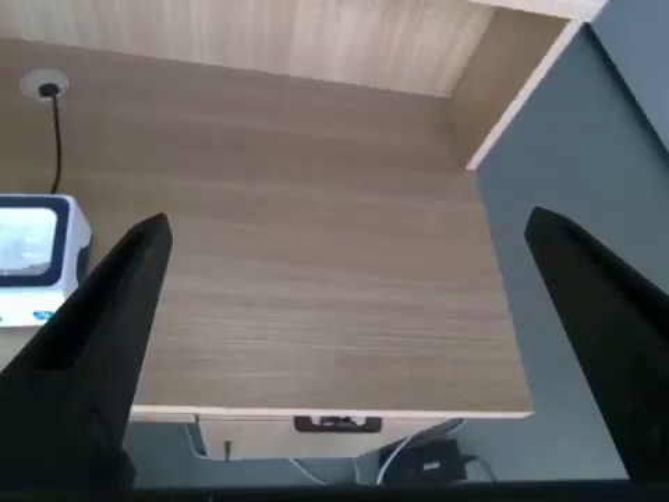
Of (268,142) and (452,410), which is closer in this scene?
(452,410)

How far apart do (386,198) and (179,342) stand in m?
0.31

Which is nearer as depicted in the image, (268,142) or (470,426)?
(268,142)

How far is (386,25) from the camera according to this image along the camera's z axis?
1.979 ft

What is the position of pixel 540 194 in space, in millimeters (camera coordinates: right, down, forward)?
(786, -218, 1766)

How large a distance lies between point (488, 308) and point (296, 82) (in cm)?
42.2

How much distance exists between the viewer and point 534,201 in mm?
1712

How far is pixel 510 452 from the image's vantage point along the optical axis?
48.61 inches

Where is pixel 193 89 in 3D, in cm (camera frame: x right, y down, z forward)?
(-20.1, -22.8, 62.4)

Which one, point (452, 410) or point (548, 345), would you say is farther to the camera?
point (548, 345)

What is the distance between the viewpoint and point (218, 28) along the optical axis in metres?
0.59

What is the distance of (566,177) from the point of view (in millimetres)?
1844

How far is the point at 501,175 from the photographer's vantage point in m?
1.77

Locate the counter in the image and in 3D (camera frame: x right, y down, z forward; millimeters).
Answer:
(326, 251), at (-10, 0, 534)

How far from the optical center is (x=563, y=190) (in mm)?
1803

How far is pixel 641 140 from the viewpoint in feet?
6.80

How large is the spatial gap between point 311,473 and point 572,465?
0.73 m

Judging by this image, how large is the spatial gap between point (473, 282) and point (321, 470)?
0.73m
